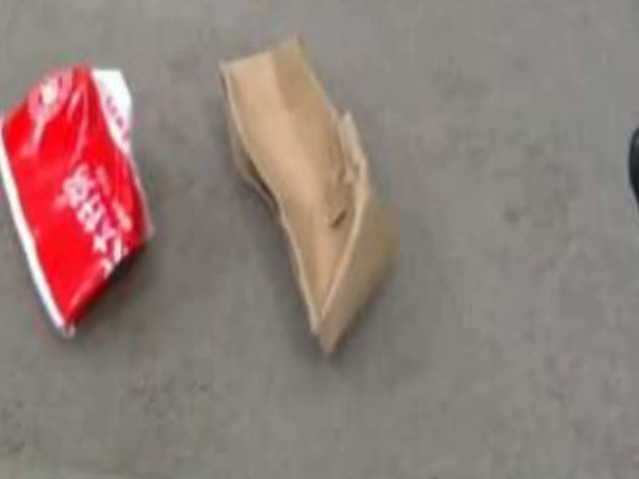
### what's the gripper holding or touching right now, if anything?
nothing that can be seen

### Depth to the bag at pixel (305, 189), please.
20.6 in

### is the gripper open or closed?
can't tell, not enough of it is in view

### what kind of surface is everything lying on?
it's a plain, flat grey surface with a few faint smudges.

